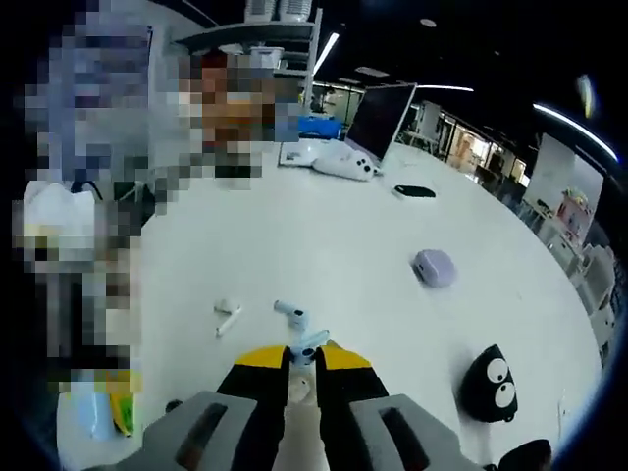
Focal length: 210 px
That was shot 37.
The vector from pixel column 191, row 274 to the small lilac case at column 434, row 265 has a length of twenty-six centimetres.
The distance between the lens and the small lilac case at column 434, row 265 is twenty centimetres.
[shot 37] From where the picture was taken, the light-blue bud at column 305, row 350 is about twelve centimetres away.
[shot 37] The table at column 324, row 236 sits twenty-five centimetres from the camera.
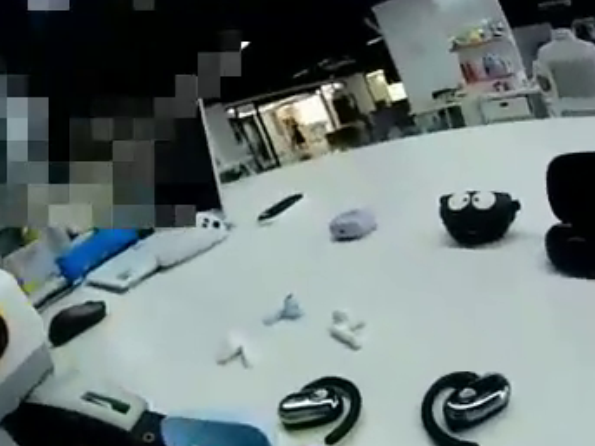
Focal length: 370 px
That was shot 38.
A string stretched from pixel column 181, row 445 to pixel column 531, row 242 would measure twenty-nine centimetres.
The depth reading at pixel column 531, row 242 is twenty-six centimetres.
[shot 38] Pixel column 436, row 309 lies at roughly twenty-two centimetres from the camera.
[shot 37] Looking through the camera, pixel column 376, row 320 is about sixteen centimetres away.
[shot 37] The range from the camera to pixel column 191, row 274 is eighteen centimetres.
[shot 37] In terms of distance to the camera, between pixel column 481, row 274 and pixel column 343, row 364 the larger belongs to pixel column 481, row 274.
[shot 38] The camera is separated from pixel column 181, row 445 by twelve centimetres.
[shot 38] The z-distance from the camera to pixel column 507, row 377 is fourteen centimetres.
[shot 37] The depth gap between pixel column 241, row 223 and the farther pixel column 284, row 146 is thirty centimetres.
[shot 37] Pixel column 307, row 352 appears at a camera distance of twelve centimetres.
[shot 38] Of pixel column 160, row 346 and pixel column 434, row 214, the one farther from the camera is pixel column 434, row 214.
